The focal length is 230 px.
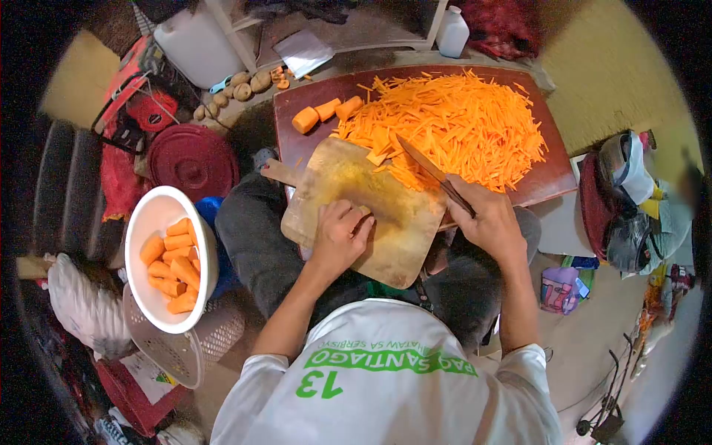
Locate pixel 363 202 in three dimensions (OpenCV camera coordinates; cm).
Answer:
(-0.2, -6.2, 44.8)

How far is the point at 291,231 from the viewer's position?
0.438m

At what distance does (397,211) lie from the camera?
17.74 inches

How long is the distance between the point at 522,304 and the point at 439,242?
0.247 metres

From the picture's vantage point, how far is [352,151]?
0.446m

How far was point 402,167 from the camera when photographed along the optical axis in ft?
1.422

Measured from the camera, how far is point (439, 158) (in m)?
0.408

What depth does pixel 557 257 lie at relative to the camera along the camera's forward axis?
31.45 inches

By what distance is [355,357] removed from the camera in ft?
0.868

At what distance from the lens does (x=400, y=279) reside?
0.440 metres

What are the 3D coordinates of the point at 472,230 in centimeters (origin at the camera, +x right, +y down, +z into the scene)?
(15.6, -0.4, 30.3)

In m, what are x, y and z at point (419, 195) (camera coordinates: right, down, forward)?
(0.111, -0.077, 0.447)

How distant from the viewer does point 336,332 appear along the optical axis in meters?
0.322
